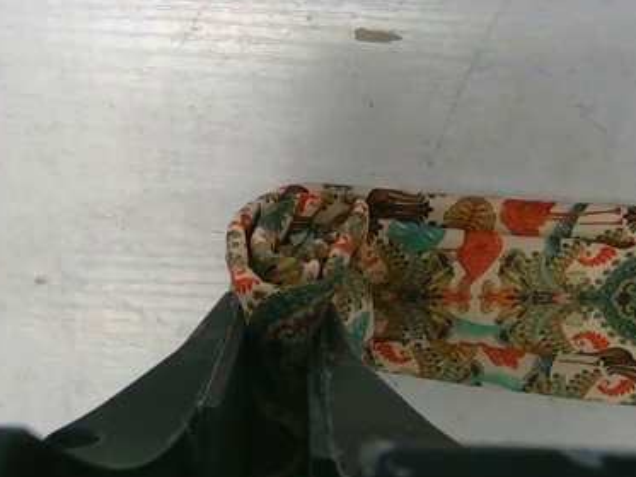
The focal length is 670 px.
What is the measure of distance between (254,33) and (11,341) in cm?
12.2

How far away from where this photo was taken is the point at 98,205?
0.198 metres

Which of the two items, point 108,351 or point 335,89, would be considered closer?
point 335,89

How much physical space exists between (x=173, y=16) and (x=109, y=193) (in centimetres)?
5.4

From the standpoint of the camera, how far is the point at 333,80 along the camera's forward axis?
0.613 ft

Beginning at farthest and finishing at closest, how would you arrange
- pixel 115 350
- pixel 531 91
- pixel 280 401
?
pixel 115 350
pixel 531 91
pixel 280 401

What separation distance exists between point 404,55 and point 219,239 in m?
0.075

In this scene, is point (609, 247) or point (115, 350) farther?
point (115, 350)

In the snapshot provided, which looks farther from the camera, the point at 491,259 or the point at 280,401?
the point at 491,259

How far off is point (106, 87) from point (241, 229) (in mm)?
75

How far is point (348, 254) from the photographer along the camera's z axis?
146 mm

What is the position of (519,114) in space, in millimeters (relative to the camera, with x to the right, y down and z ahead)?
(56, -34, 187)

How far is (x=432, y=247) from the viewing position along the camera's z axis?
0.624 feet

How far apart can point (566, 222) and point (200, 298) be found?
10.9cm

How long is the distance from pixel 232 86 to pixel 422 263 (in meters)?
0.073

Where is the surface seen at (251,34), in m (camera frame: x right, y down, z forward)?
(-0.018, -0.056, 0.185)

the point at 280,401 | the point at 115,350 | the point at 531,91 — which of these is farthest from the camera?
the point at 115,350

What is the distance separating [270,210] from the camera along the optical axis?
0.504 feet

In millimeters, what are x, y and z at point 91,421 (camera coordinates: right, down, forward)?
(-27, 22, 80)

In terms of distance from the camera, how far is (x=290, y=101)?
189mm

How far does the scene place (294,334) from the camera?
120 millimetres

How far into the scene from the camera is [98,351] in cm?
20.9

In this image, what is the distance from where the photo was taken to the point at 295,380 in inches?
4.83
